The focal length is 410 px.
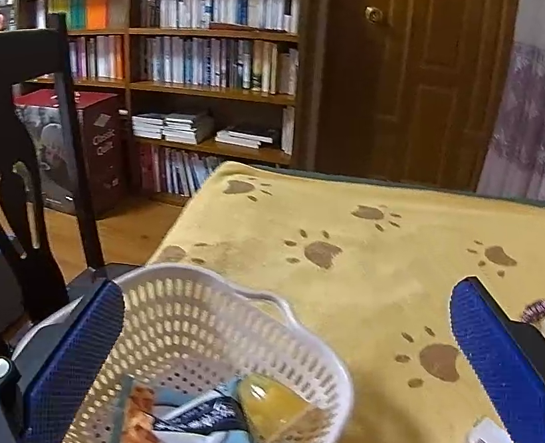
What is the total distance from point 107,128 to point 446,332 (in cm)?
173.4

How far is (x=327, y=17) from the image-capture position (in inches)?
62.29

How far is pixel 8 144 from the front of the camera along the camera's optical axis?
1.923 feet

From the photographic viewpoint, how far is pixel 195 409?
23.1 centimetres

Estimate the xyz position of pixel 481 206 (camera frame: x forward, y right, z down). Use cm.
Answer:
(53.9, 30.1, -1.5)

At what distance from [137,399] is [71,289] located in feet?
2.127

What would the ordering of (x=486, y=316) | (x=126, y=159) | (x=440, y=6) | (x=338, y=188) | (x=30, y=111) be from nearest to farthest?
(x=486, y=316), (x=338, y=188), (x=440, y=6), (x=30, y=111), (x=126, y=159)

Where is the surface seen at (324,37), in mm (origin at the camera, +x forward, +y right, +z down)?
(1632, 222, -788)

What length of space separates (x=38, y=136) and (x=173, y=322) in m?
1.745

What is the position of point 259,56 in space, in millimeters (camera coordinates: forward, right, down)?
(1582, -56, -670)

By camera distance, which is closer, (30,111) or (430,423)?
(430,423)

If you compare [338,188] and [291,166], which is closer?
[338,188]

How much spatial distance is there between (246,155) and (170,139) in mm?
363

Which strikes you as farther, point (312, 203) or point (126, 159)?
point (126, 159)

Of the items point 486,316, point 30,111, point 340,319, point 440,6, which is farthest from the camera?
point 30,111

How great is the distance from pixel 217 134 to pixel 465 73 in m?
1.154

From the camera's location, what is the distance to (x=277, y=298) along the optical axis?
276 millimetres

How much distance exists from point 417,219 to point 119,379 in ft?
1.310

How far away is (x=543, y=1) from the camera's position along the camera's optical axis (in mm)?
1034

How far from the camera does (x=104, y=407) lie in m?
0.245

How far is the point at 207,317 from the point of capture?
29.1cm

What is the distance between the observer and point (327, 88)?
68.63 inches

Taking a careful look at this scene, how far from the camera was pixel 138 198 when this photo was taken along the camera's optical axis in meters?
1.992
